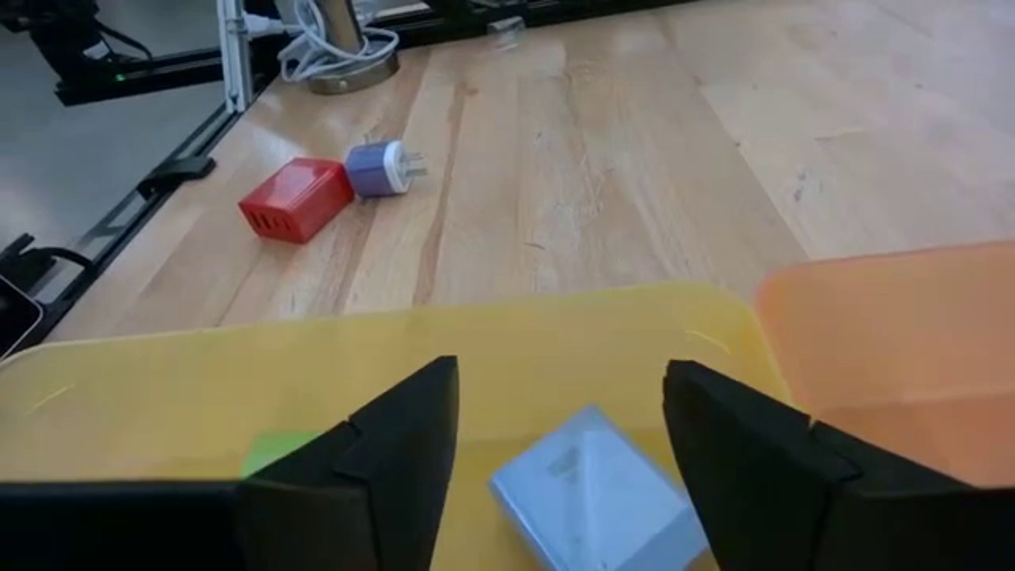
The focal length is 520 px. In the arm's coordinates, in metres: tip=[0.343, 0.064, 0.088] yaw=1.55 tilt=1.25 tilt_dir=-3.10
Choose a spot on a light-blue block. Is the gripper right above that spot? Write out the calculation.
Light-blue block: pixel (595, 492)
Where the gripper would land: (588, 519)
Error right in the image ≈ 0.004 m
Error up in the image ≈ 0.008 m
Image right, in the arm's axes = (cos(yaw), sin(yaw)) = (cos(1.55), sin(1.55)) = (0.021, 1.000)
Image up, in the arm's axes = (-sin(yaw), cos(yaw)) = (-1.000, 0.021)
Move = error right × image right + error up × image up = 0.004 × (0.021, 1.000) + 0.008 × (-1.000, 0.021) = (-0.008, 0.004) m
New position = tip + move = (0.343, 0.064) + (-0.008, 0.004) = (0.335, 0.068) m
Distance to move = √((-0.008)² + 0.004²) = 0.009 m
Lined up (within 0.02 m)? 0.009 < 0.02, so yes
